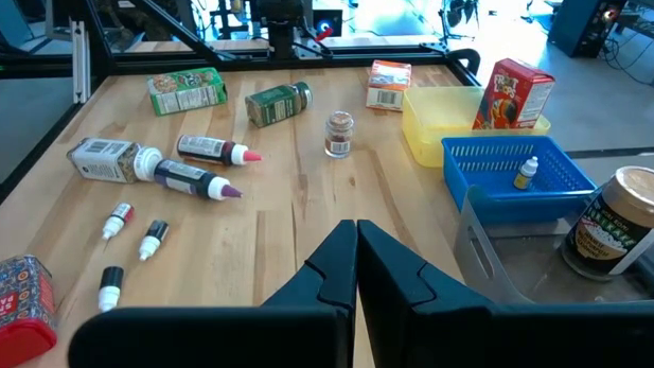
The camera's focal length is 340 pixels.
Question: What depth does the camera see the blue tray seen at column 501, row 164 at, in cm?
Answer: 48 centimeters

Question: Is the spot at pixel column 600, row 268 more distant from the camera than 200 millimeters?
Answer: Yes

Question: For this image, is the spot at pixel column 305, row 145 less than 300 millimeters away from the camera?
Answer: No

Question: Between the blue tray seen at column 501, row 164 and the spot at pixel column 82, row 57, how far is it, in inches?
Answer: 29 inches

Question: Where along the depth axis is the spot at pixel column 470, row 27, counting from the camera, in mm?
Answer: 3211 millimeters

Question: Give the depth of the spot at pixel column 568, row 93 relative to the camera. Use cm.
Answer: 248 centimeters

